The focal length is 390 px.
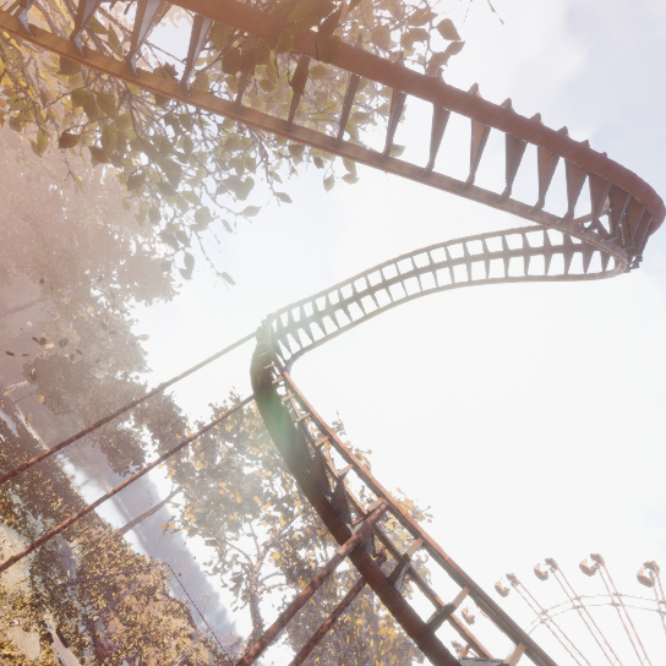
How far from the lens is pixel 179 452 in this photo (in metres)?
57.7

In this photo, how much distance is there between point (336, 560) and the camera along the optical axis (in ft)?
21.6

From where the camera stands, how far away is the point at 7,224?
66.2 meters

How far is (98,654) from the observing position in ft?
80.7

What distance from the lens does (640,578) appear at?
47.8 m

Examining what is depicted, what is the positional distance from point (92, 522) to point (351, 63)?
50.2 meters

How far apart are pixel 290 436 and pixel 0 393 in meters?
49.1

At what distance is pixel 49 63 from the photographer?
39495 mm

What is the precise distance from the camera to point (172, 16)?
1938 inches

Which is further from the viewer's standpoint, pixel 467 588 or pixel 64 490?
pixel 64 490

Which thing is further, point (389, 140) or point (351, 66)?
point (389, 140)

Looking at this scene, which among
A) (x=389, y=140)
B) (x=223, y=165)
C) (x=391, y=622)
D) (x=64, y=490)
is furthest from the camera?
(x=391, y=622)

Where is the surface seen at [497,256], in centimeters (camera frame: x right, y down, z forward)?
(760, -354, 1862)

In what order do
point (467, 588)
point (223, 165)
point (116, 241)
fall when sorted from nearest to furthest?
point (467, 588) → point (223, 165) → point (116, 241)

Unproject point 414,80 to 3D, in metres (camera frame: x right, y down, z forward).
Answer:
(1.39, -4.38, 6.91)

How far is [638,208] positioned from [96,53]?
12.3 m

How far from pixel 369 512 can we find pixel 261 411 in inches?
201

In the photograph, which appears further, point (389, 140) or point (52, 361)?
point (52, 361)

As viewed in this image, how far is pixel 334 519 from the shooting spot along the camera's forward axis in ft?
27.0

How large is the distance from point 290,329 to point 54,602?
74.0 ft

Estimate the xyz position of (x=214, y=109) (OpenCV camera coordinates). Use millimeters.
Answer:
(-2108, -3941, 6883)

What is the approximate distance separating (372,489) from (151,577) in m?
45.6

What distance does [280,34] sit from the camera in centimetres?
616
